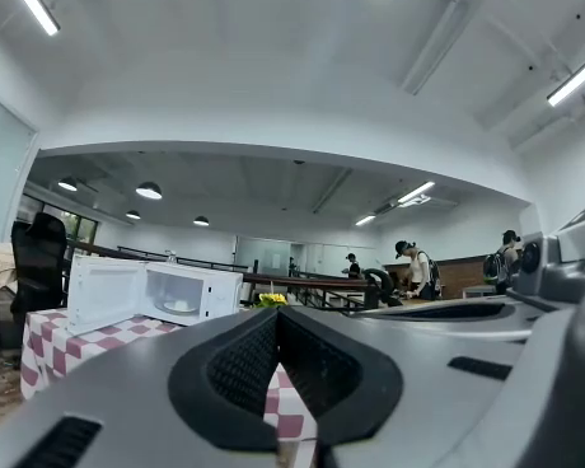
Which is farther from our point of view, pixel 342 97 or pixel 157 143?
pixel 342 97

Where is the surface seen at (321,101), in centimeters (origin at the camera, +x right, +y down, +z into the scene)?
(34.5, -144.5, 180.8)

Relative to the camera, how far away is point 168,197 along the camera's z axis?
18.749 ft

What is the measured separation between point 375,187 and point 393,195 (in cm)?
67.9

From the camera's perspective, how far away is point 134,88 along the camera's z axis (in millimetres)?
1623

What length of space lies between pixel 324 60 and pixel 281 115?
118.2 centimetres

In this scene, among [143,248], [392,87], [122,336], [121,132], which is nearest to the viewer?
[122,336]

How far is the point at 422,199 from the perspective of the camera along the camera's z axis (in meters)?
3.999

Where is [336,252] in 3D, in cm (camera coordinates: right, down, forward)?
(144.2, 61.7, 632.4)

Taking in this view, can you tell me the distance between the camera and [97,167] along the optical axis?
12.073 ft

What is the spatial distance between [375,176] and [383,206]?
3.443ft

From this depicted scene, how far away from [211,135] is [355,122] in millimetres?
1505

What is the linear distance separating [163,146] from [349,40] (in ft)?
8.294

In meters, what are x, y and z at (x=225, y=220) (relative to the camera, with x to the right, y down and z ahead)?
(-2.153, -0.407, 5.942)

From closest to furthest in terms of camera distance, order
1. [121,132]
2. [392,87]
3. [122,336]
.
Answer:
[122,336] → [121,132] → [392,87]

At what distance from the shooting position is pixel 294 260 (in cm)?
649.4

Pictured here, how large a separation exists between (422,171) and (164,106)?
3.002 meters

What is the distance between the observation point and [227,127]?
1634mm

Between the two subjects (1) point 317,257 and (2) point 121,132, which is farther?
(1) point 317,257

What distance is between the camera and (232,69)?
5.790ft

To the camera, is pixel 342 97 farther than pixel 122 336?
Yes

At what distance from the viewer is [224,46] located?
1.705 meters

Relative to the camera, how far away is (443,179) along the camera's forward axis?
193.4 centimetres
